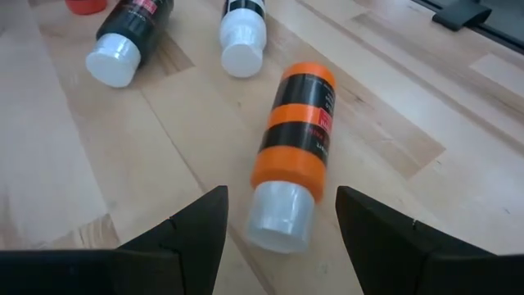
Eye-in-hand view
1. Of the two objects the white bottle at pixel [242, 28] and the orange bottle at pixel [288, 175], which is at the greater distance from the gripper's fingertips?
The white bottle.
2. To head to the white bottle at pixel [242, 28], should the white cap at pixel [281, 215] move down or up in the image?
Up.
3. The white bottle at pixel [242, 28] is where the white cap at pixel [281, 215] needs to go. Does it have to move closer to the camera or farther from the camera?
Farther.
